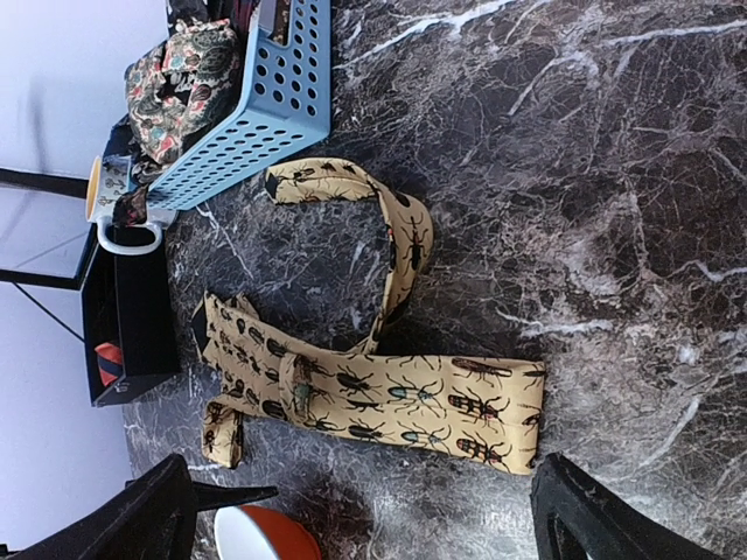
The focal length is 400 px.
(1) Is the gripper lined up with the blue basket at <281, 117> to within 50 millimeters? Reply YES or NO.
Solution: NO
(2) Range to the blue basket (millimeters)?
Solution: 248 millimeters
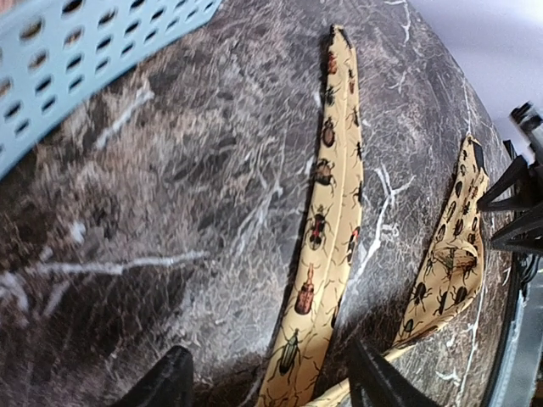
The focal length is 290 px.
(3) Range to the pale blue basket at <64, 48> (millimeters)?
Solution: 73 millimeters
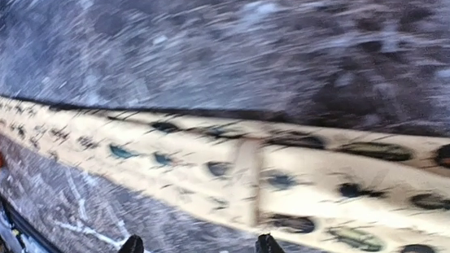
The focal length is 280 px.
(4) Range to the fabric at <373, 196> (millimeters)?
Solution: 96 millimeters
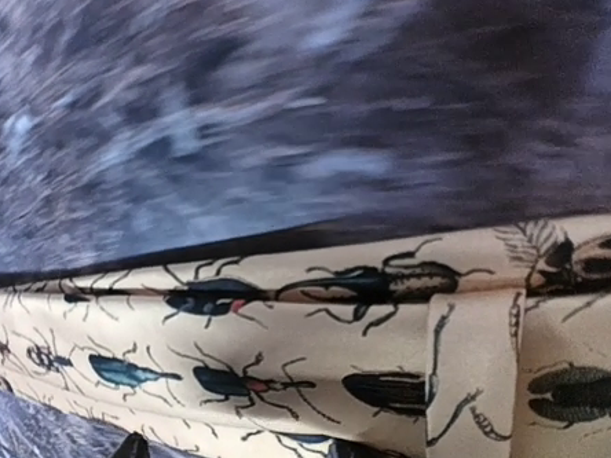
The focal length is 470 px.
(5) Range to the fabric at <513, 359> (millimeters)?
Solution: 59 millimeters
